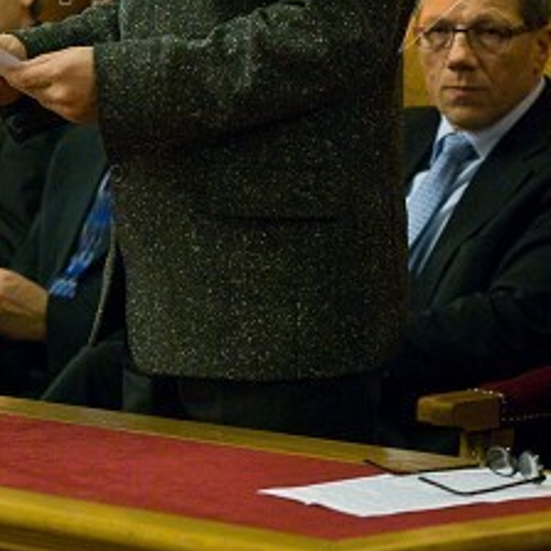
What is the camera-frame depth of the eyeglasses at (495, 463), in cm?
610.9
